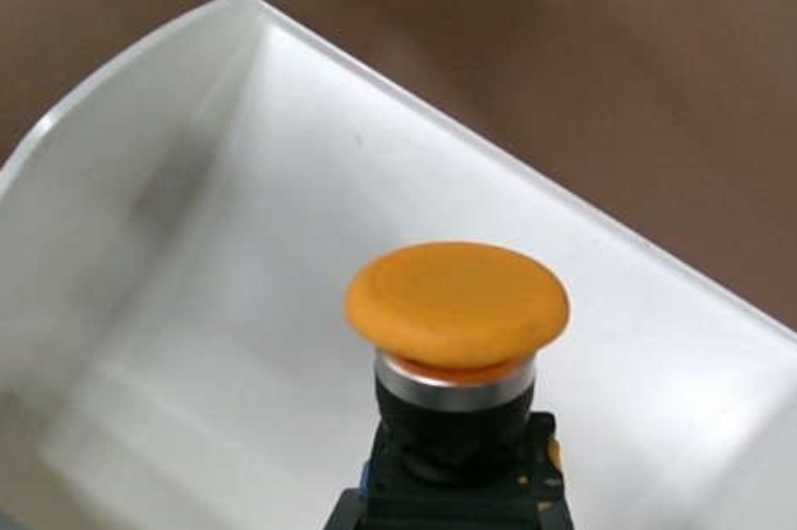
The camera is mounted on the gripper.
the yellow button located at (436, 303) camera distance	11 centimeters
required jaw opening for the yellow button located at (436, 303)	4 centimeters
